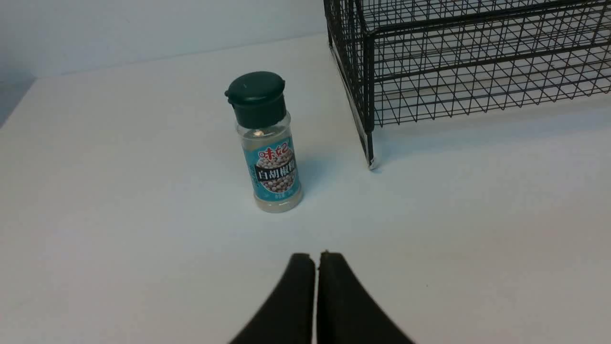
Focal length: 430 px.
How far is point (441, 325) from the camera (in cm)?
24.7
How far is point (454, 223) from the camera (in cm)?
30.2
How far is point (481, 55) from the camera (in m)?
0.47
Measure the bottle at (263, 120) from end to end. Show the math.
Real span ≈ 10.3 cm
Edge pixels: (250, 72), (289, 209)
Span in pixels = √((289 − 250)² + (209 − 72)²) = 142 px
